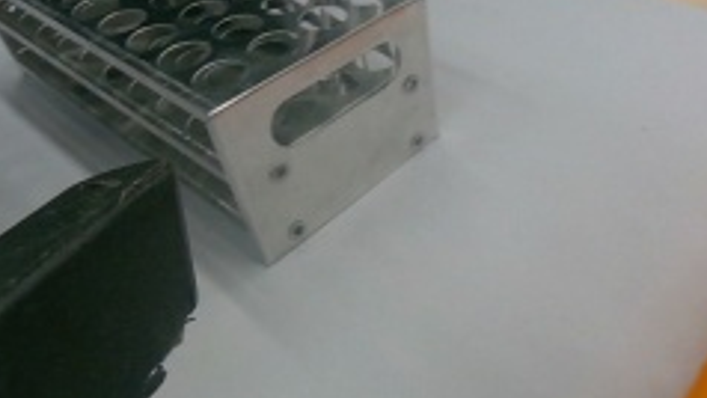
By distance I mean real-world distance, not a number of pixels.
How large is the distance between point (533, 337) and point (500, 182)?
0.08m

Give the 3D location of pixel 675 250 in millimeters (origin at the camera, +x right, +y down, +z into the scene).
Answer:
(122, 20, 229)

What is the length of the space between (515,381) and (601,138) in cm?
13.2

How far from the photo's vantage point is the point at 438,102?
0.32m

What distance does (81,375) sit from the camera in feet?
0.23

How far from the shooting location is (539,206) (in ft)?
0.85

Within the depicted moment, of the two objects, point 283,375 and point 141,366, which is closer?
point 141,366

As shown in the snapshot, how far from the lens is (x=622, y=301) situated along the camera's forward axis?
0.22 meters

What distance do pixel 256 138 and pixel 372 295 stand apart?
71 mm

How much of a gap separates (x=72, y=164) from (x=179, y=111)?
103 millimetres

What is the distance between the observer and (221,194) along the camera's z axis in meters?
0.27

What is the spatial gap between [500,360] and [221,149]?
117 mm

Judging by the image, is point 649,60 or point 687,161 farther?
point 649,60

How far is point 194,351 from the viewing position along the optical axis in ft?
0.79

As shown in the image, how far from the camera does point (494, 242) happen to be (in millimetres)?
250

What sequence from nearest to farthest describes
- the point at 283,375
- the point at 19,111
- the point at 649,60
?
the point at 283,375, the point at 649,60, the point at 19,111

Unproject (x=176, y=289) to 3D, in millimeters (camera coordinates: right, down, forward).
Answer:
(-21, 11, 84)

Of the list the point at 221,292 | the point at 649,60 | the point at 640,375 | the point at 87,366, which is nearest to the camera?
the point at 87,366

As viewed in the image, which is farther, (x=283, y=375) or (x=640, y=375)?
(x=283, y=375)

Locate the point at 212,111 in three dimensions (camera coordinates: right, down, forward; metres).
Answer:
(-0.044, -0.028, 0.216)

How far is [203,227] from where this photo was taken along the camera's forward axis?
0.944ft

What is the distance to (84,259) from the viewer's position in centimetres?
6.7

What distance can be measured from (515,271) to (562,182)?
53mm
